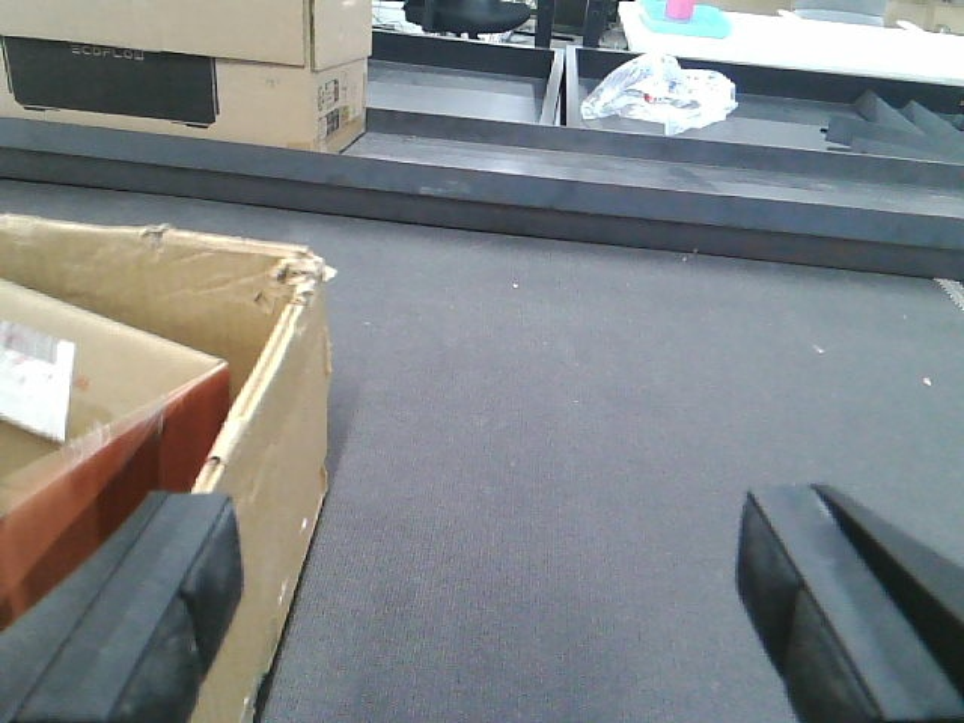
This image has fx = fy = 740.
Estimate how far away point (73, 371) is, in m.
0.351
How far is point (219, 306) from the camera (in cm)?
44.0
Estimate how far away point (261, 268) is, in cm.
42.5
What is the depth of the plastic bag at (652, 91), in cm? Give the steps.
Physical size ~ 28.1 cm
Edges: (603, 82), (734, 108)
Size in the image = sqrt((734 - 603)**2 + (108 - 82)**2) = 134 px
Depth = focal length * physical size / size in the image = 740 * 28.1 / 134 = 155.2 cm
